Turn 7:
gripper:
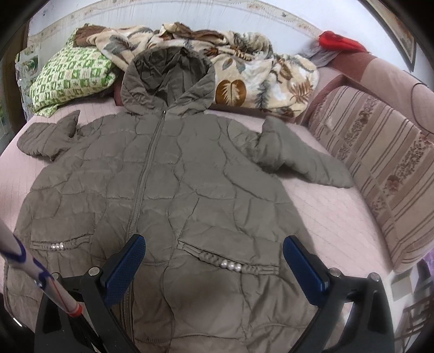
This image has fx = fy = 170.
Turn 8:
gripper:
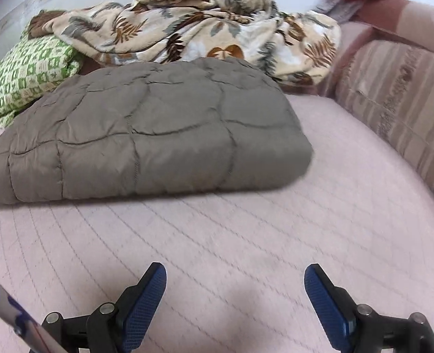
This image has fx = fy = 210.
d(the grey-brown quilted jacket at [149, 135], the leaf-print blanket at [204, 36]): 49.2 cm
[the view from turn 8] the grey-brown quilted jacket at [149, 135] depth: 20.5 cm
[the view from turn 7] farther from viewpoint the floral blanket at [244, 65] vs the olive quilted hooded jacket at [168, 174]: the floral blanket
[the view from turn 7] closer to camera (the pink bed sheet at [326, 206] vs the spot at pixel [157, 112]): the pink bed sheet at [326, 206]
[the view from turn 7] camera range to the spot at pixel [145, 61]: 34.9 cm
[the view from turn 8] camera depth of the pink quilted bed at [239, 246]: 20.1 cm
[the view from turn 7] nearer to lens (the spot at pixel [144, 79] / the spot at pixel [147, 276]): the spot at pixel [147, 276]
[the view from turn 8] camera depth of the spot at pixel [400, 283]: 15.3 cm
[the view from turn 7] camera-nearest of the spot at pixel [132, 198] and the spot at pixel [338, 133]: the spot at pixel [132, 198]
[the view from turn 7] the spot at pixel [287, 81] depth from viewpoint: 57.3 cm
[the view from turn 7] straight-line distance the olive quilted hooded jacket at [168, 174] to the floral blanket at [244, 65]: 53.7 cm
